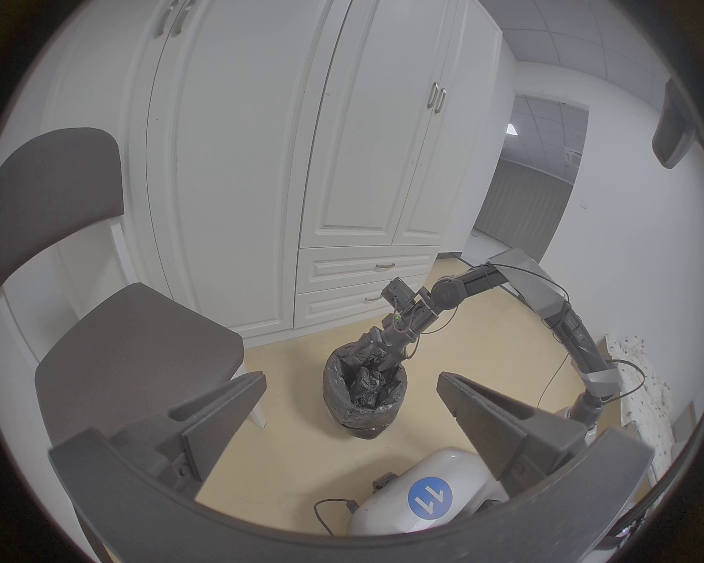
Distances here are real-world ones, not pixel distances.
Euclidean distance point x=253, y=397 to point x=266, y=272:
21.2 inches
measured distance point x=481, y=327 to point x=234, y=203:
61.3 inches
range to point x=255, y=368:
25.9 inches
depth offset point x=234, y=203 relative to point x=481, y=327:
-30.6 inches
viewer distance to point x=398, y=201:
26.5 inches
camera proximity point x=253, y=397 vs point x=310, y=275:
point x=253, y=397
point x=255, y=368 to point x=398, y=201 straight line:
33.4 inches
